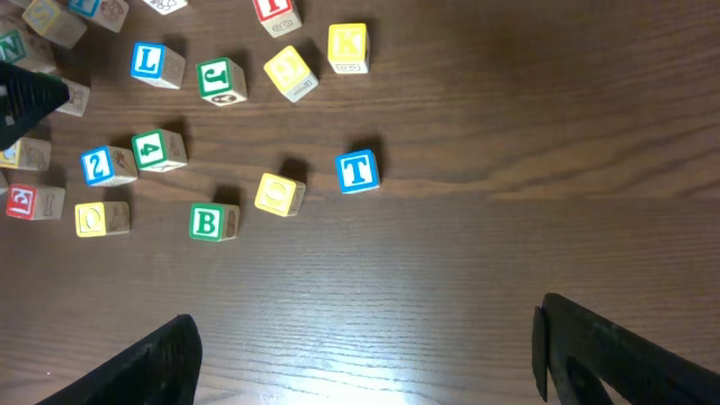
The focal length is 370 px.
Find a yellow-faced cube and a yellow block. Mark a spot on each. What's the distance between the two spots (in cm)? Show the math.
Yellow-faced cube: pixel (281, 191), depth: about 30.0 cm
Yellow block: pixel (286, 68), depth: about 29.9 cm
Difference across the image: about 10.2 cm
Depth difference = 30.0 - 29.9 = 0.1 cm
Total distance = sqrt(difference across the image^2 + depth difference^2) = sqrt(10.2^2 + 0.1^2) = 10.2 cm
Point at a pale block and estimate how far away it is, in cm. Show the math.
Position in the image: (221, 74)
Edges: (216, 59), (227, 103)
Apparent span = sqrt((227 - 216)^2 + (103 - 59)^2) = 45 px
Actual span: about 3.8 cm
Distance from the camera = focal length * actual span / apparent span = 370 * 3.8 / 45 = 31.2 cm
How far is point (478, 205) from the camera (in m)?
0.306
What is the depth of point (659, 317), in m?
0.286
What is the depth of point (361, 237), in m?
0.321
